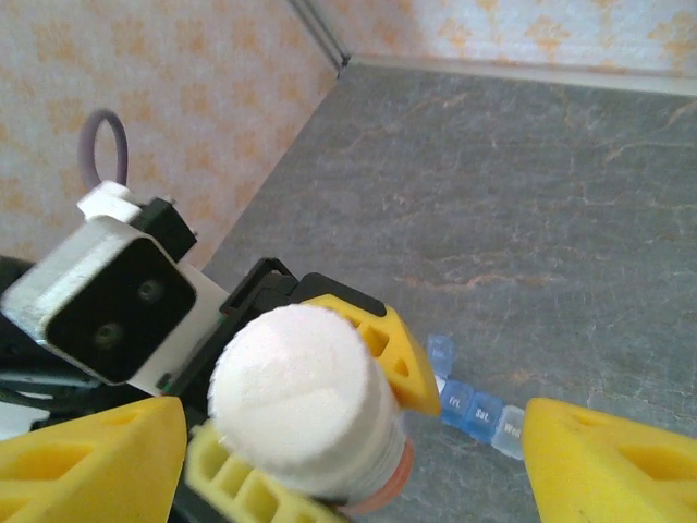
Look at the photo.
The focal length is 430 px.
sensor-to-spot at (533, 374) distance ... 40.0 centimetres
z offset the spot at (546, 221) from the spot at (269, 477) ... 33.1 centimetres
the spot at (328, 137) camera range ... 72.9 centimetres
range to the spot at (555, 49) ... 53.8 centimetres
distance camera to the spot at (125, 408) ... 8.3 centimetres
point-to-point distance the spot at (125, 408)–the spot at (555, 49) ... 62.1 centimetres
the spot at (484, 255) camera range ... 48.0 centimetres
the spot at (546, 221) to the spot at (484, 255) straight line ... 7.4 centimetres
